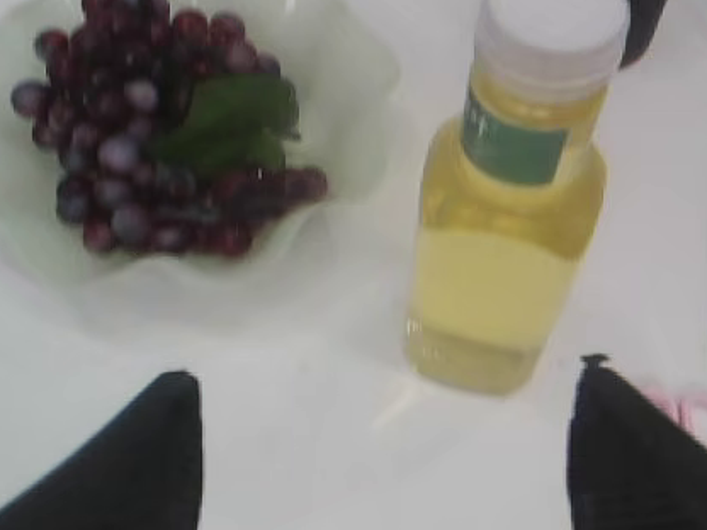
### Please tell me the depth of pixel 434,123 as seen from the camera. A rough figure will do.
46 cm

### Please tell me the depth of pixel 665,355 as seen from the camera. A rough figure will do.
38 cm

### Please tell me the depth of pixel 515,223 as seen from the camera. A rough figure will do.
26 cm

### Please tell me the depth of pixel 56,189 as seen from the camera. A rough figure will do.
39 cm

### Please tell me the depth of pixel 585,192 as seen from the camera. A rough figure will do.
26 cm

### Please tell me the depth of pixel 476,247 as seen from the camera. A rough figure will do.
27 cm

